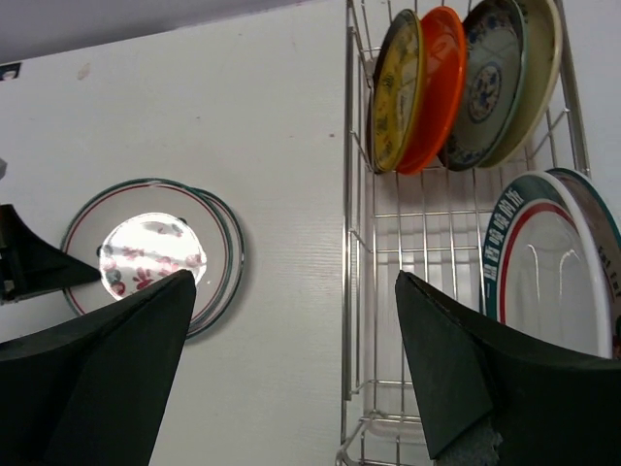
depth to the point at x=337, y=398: 40.9 centimeters
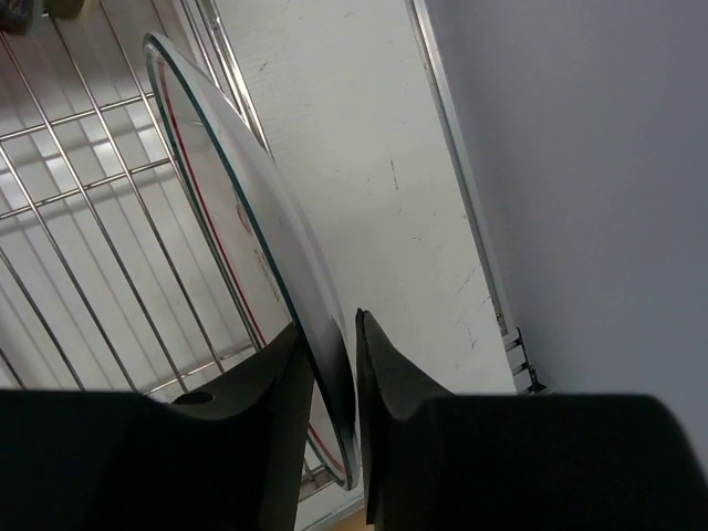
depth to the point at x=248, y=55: 29.8 centimeters
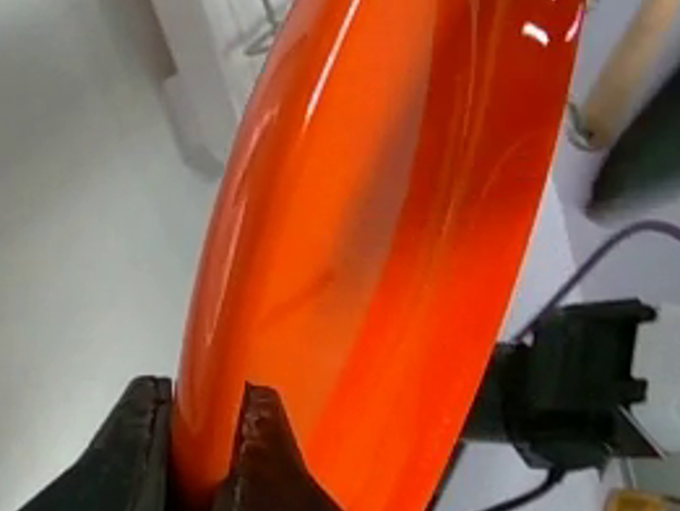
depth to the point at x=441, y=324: 22.7 centimeters
